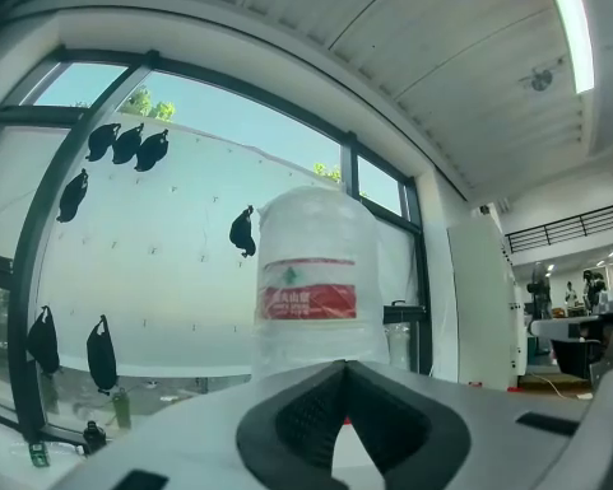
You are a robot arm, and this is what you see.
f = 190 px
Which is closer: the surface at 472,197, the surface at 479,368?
surface at 479,368
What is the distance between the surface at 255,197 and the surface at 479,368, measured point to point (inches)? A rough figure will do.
79
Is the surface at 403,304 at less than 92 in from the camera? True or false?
true
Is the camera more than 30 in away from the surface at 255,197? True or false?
true
